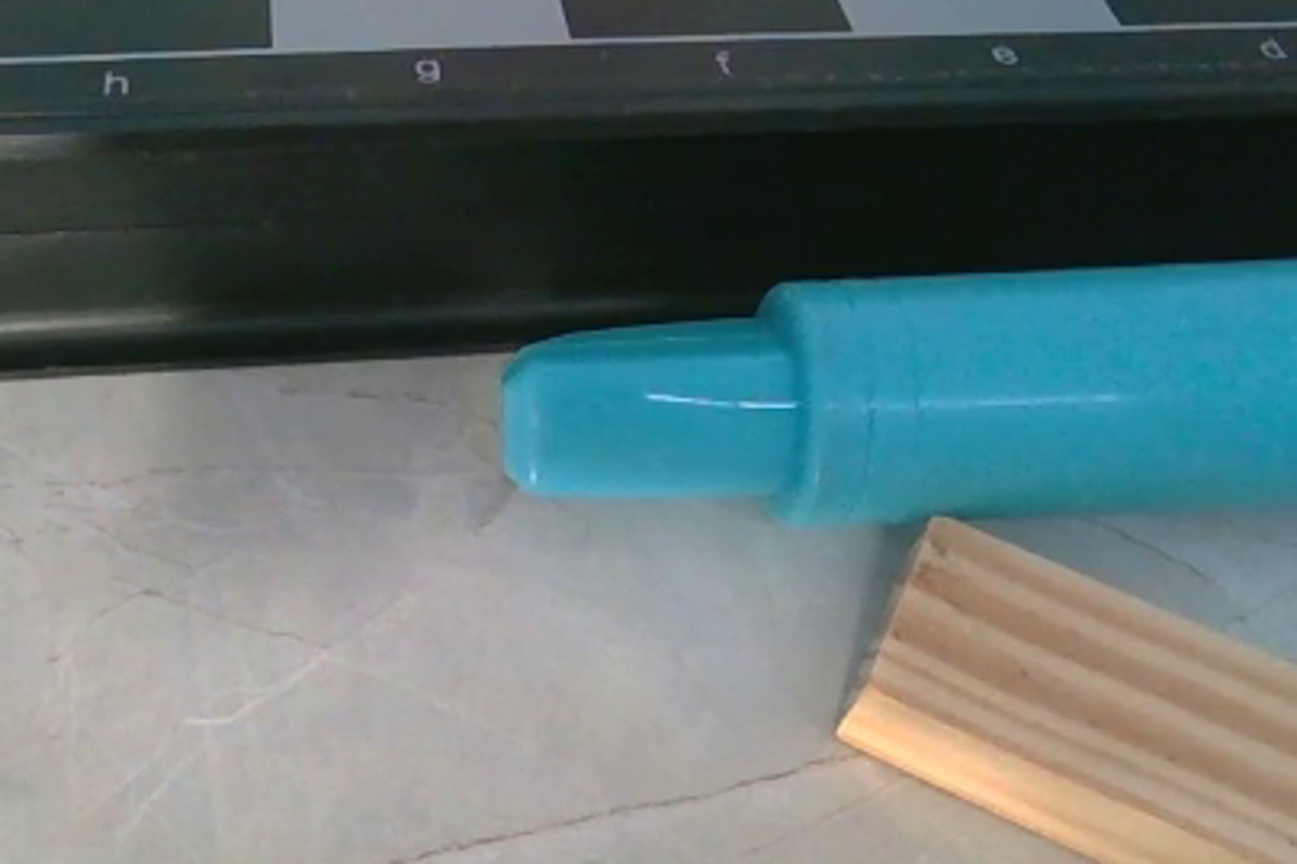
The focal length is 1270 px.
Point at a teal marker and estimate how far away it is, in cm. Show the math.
Pixel: (1247, 380)
Opposite edges: (1002, 277), (1013, 511)
Apparent size = √((1013 - 1002)² + (511 - 277)²) = 234 px
Physical size ≈ 2.9 cm
Depth = focal length · physical size / apparent size = 1270 · 2.9 / 234 = 15.7 cm
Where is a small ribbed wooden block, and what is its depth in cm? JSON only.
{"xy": [1118, 730], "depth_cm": 14.0}
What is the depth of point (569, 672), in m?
0.16
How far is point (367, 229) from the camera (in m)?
0.17
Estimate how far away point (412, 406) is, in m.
0.18
